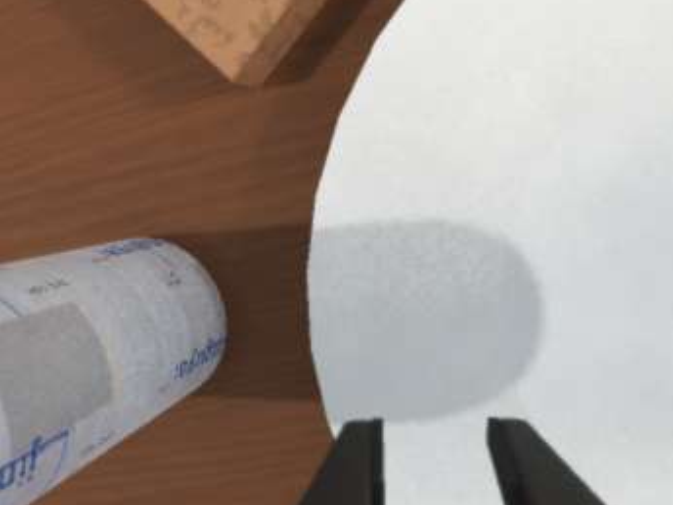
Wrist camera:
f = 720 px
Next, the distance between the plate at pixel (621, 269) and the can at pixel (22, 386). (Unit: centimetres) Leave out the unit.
15.0
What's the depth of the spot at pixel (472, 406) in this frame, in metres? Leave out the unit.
0.206
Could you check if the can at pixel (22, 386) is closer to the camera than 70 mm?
no
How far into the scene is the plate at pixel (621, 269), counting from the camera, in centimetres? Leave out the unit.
19.5
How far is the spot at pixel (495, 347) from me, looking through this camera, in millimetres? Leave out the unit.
205
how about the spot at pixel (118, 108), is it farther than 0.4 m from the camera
no
